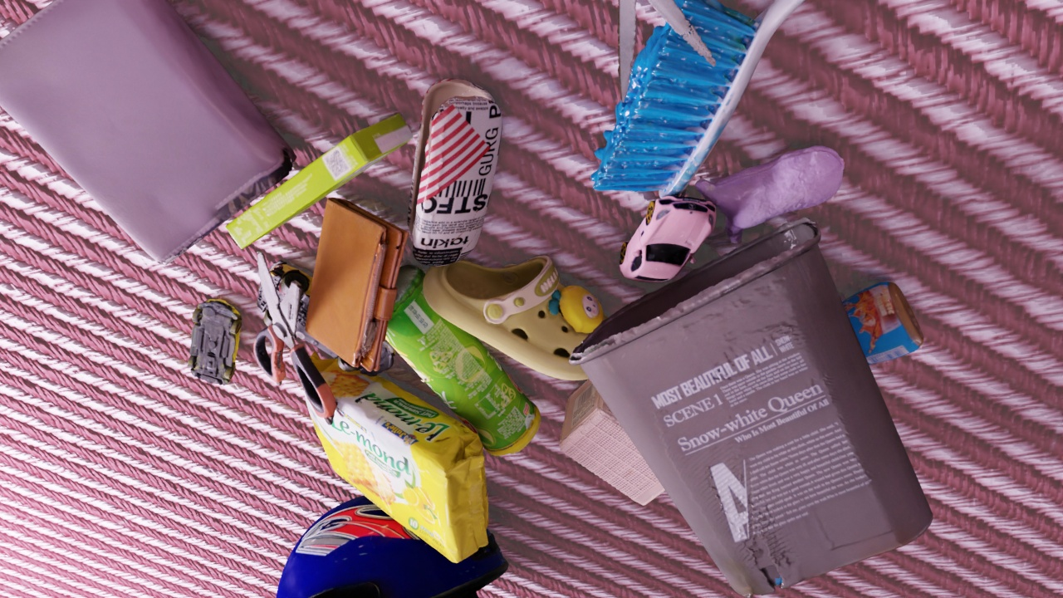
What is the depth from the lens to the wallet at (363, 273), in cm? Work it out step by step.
Edges: (370, 212), (342, 360)
Real size across the view ≈ 13.4 cm
Size in pixels = √((370 - 342)² + (360 - 212)²) = 151 px
Focal length ≈ 760 px
Depth = focal length × real size / size in pixels = 760 × 13.4 / 151 = 67.4 cm
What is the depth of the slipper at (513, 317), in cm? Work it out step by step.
Edges: (422, 281), (586, 377)
Real size across the view ≈ 17.2 cm
Size in pixels = √((586 - 422)² + (377 - 281)²) = 190 px
Depth = focal length × real size / size in pixels = 760 × 17.2 / 190 = 68.8 cm
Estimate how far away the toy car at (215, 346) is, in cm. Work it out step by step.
Edges: (220, 298), (209, 383)
Real size across the view ≈ 9.2 cm
Size in pixels = √((220 - 209)² + (383 - 298)²) = 86 px
Depth = focal length × real size / size in pixels = 760 × 9.2 / 86 = 81.3 cm
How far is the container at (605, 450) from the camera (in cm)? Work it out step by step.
Edges: (571, 394), (647, 504)
Real size across the view ≈ 13.6 cm
Size in pixels = √((647 - 571)² + (504 - 394)²) = 134 px
Depth = focal length × real size / size in pixels = 760 × 13.6 / 134 = 77.1 cm
